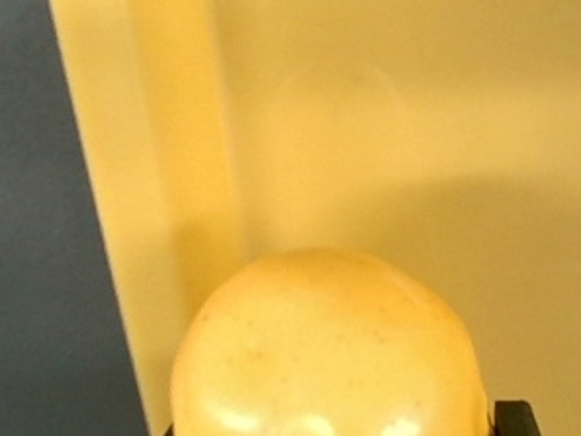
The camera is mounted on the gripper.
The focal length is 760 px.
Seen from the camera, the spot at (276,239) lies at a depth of 19.3 centimetres.
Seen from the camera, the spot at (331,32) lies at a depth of 17.2 centimetres.
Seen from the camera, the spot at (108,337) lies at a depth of 21.3 centimetres.
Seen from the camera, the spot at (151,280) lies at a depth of 17.2 centimetres.
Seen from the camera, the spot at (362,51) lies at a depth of 17.4 centimetres.
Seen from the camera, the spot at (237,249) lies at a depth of 18.9 centimetres.
